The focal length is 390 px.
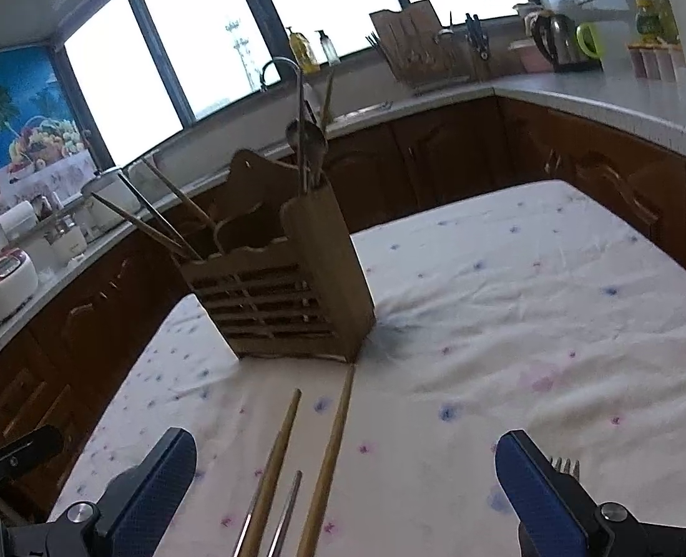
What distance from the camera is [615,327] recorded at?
0.204m

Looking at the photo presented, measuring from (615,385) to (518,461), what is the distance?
13.9cm

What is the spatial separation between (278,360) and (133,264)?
1.231 meters

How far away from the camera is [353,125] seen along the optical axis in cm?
106.7

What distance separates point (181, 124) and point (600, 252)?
1935mm

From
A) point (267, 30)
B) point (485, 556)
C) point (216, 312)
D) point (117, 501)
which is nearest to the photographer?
point (117, 501)

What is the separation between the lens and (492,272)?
31.2 centimetres

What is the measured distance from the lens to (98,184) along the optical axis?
4.694 ft

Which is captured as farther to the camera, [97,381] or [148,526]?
[97,381]

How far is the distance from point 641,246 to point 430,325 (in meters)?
0.208

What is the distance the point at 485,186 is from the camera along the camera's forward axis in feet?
3.574

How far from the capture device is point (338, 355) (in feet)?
0.938

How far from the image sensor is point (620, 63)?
2.089ft

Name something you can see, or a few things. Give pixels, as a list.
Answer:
- white counter [647, 94]

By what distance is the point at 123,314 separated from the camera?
1191mm

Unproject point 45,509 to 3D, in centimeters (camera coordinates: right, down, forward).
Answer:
(-84.1, 61.0, 67.7)

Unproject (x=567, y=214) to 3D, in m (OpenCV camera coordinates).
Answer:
(0.236, -0.073, 0.353)

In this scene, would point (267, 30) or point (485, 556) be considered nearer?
point (485, 556)
